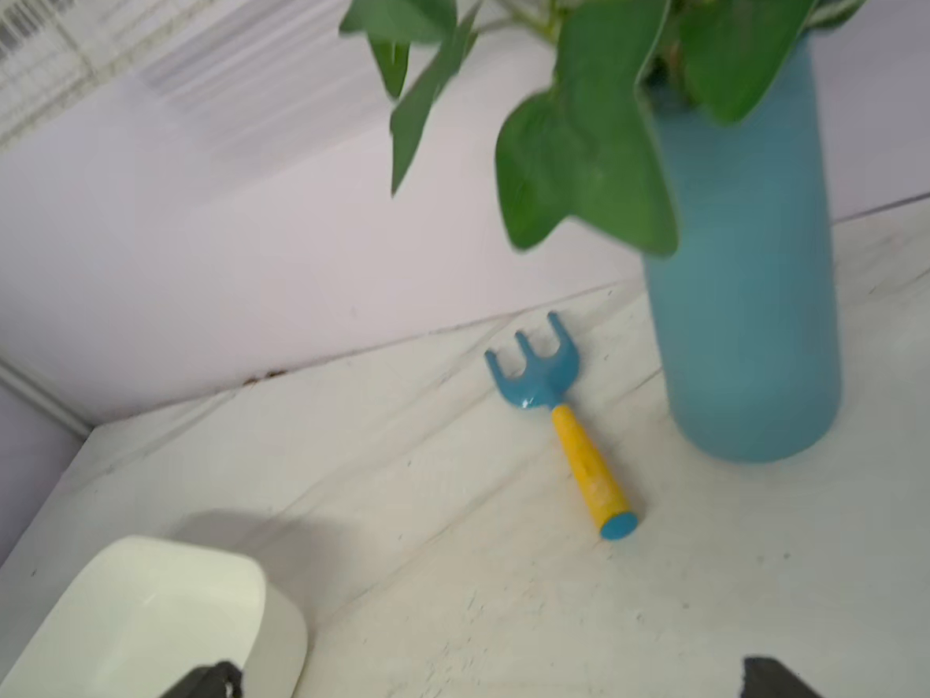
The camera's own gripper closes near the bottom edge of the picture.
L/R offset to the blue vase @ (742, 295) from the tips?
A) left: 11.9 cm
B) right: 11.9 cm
B)

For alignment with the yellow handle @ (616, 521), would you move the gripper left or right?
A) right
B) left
A)

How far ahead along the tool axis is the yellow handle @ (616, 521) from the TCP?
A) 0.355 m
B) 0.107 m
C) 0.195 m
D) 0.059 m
C)

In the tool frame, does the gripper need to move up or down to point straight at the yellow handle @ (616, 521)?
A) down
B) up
A)

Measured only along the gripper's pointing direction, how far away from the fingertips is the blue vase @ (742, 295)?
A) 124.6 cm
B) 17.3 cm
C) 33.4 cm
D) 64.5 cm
B)

